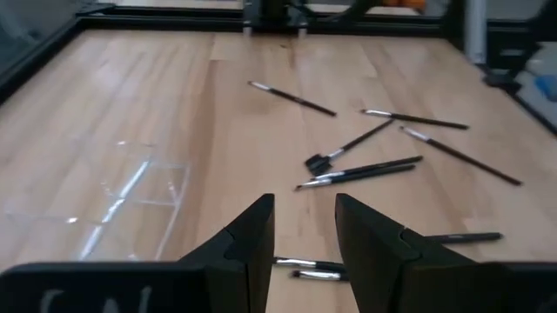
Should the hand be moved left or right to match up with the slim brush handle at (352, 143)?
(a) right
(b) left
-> (a)
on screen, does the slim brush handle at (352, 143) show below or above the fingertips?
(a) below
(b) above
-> (b)
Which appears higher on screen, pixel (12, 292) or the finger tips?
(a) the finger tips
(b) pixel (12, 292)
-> (a)
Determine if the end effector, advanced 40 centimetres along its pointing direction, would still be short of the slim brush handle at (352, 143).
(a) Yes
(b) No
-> (b)
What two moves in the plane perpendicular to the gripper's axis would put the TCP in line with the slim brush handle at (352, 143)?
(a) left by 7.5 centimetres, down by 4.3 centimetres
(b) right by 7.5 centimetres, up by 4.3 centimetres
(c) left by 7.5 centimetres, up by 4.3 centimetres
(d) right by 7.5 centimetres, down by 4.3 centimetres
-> (d)
